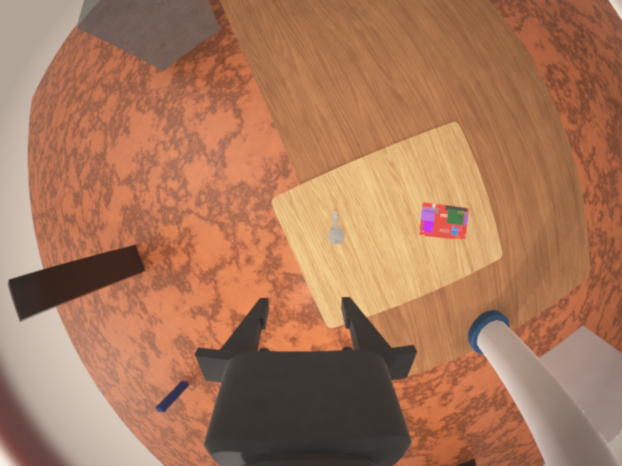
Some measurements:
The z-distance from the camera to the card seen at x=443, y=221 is 354 mm.
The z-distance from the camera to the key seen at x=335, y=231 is 386 mm.
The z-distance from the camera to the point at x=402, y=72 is 333 mm.
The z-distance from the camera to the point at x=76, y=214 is 1627 mm.
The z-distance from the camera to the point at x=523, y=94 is 287 mm.
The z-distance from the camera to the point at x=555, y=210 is 306 mm.
